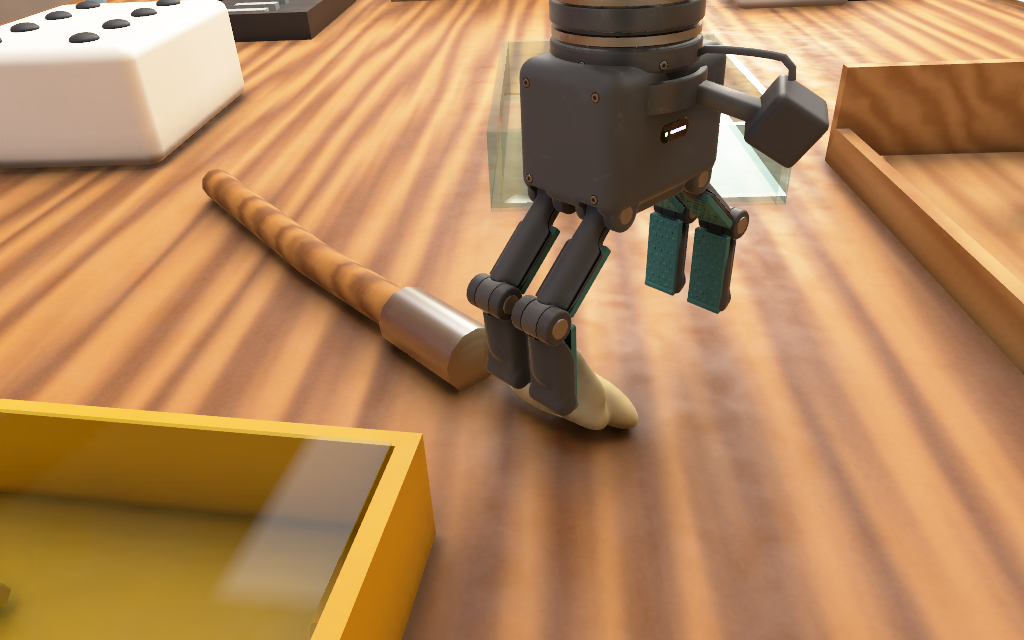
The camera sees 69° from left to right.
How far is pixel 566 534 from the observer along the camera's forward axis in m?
0.34

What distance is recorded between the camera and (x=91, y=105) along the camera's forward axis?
2.414 feet

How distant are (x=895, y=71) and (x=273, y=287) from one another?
1.834 ft

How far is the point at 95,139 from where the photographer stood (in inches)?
29.70

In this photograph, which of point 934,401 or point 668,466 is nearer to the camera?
point 668,466

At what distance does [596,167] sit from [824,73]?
816 millimetres

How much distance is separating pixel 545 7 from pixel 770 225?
1019mm

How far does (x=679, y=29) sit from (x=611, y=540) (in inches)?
8.57

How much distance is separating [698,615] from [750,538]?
5.0 centimetres

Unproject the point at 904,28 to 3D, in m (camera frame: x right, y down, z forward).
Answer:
(0.620, -0.461, 1.183)

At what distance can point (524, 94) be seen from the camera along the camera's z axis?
31.6cm

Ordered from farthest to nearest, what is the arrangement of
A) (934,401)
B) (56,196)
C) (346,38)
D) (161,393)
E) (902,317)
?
(346,38), (56,196), (902,317), (161,393), (934,401)

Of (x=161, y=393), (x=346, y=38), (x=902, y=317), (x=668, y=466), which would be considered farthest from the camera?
(x=346, y=38)

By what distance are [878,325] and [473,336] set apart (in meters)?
0.26

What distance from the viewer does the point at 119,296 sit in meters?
0.54

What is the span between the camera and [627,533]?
1.111 ft

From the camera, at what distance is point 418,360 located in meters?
0.44

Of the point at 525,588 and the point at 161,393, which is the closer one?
the point at 525,588

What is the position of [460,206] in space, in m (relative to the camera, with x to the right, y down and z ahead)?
(-0.045, -0.100, 0.657)

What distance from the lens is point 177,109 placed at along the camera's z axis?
0.80m

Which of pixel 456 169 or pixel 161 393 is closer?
pixel 161 393

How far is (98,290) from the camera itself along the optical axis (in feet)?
1.81

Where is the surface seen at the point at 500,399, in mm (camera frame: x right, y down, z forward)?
(-7, 45, 425)
